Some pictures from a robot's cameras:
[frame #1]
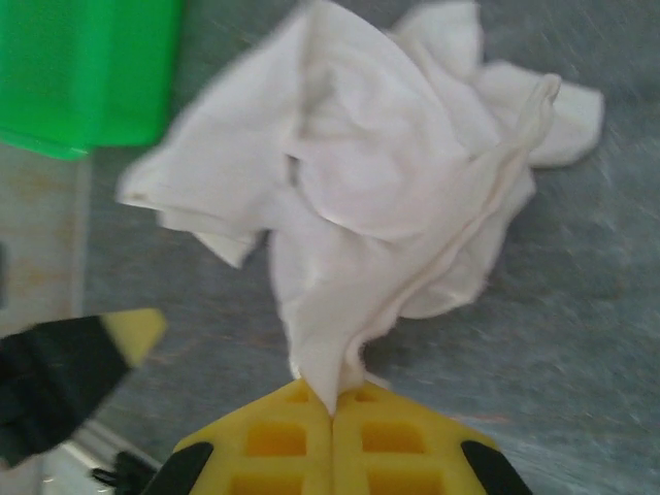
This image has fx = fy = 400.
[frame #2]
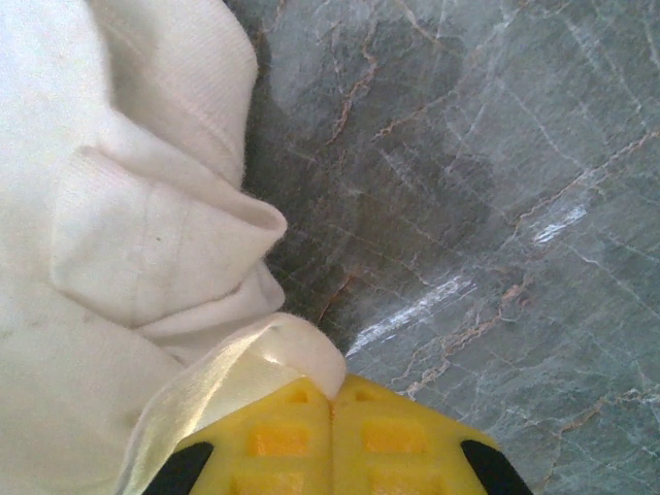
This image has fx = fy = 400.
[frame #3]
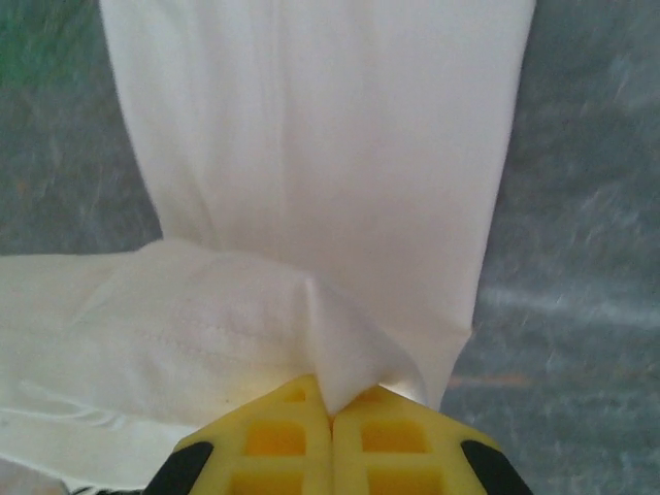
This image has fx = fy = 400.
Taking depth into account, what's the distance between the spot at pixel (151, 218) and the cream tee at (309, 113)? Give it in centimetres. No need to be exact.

15

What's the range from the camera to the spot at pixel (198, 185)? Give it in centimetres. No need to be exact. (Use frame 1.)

34

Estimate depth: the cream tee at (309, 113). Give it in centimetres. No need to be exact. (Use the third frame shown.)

18

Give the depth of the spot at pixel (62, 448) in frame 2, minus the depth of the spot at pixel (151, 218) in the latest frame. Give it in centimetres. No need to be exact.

-18

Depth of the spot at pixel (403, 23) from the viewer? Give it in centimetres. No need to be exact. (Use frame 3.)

15

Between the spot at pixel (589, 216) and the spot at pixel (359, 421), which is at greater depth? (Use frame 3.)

spot at pixel (589, 216)

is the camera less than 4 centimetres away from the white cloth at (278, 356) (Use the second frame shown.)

No.

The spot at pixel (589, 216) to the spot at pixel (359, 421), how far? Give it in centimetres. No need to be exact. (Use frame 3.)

13

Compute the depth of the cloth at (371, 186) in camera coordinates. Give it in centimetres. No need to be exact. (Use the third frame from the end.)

29

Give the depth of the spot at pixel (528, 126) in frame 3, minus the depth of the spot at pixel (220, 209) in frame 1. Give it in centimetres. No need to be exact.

-20

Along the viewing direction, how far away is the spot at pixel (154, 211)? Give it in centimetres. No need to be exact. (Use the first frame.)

49

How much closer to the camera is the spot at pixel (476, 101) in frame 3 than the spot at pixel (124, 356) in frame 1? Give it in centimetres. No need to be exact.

8

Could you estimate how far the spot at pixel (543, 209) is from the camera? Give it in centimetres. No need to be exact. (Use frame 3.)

16

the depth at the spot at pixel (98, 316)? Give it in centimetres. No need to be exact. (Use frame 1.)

23

